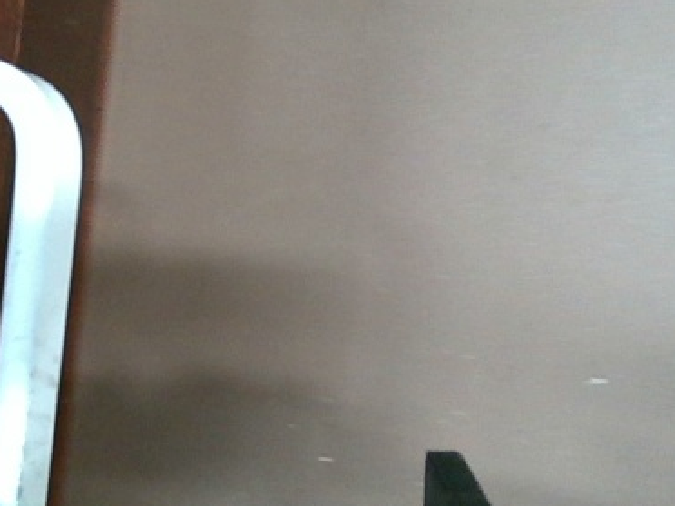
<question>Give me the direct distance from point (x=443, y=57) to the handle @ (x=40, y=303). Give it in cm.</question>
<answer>approximately 18.3 cm</answer>
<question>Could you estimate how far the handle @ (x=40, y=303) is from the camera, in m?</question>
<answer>approximately 0.123 m</answer>
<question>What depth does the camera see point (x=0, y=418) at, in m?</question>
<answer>approximately 0.125 m</answer>
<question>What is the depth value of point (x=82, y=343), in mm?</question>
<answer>approximately 284 mm</answer>
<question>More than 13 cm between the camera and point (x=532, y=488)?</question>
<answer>yes</answer>
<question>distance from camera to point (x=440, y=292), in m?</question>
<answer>approximately 0.263 m</answer>
